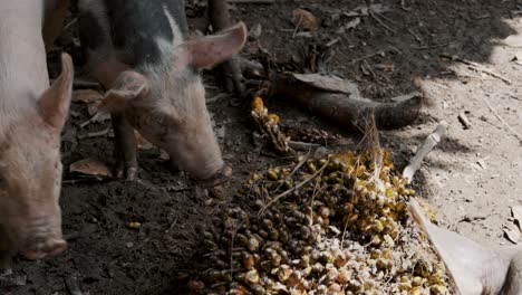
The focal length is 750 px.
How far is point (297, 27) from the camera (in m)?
5.688
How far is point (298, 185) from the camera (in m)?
3.264
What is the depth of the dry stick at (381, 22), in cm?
582.6
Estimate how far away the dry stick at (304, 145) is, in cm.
440.6
